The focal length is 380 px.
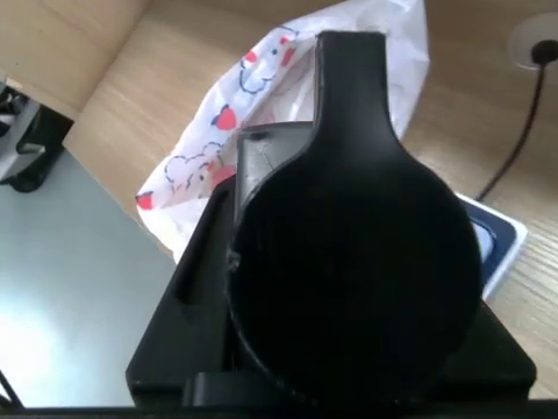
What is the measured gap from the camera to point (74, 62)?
2.080 feet

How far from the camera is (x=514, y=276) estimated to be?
307mm

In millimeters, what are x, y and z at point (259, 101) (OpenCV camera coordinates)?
(-22, -128, 450)

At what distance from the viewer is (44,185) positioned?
77.86 inches

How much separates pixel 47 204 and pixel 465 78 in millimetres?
2068

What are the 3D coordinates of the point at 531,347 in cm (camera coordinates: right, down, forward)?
(19.0, 10.3, 28.9)

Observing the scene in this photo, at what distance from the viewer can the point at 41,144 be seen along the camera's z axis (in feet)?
5.911

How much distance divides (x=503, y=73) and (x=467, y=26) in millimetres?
68

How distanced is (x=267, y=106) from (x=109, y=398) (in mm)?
1379

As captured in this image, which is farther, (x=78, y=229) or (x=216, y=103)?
(x=78, y=229)

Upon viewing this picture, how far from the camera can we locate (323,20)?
384 millimetres

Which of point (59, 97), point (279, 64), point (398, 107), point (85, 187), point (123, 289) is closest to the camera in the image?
point (398, 107)

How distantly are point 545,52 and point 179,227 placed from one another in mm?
373

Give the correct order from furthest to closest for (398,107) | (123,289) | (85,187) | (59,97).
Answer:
(85,187) > (123,289) > (59,97) > (398,107)

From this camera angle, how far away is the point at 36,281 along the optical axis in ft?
5.799

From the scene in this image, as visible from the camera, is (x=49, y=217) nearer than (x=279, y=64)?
No

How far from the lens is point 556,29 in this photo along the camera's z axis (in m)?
0.343

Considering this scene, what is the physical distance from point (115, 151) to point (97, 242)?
1230 mm

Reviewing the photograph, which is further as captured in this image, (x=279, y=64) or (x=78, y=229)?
(x=78, y=229)

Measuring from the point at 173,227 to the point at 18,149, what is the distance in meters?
1.761

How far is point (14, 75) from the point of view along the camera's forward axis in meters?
0.592

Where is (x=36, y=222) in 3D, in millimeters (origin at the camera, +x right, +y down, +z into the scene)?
(-1240, 68, 1907)

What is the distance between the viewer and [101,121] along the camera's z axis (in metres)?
0.628
